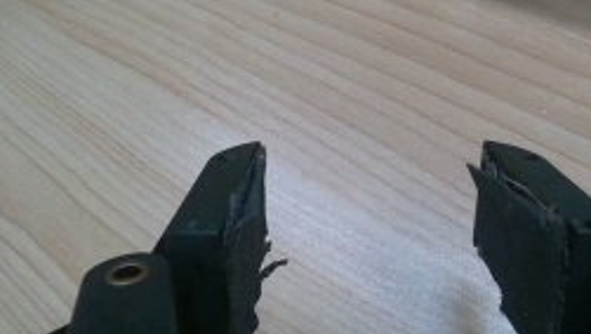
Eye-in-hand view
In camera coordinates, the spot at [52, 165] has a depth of 18.0 centimeters.
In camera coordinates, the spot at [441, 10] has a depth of 18.2 centimeters.
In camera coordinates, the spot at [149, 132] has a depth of 17.9 centimeters.
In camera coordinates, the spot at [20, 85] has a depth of 20.5 centimeters.
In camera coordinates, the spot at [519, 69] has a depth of 16.2 centimeters.
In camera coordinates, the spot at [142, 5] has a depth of 21.5 centimeters.
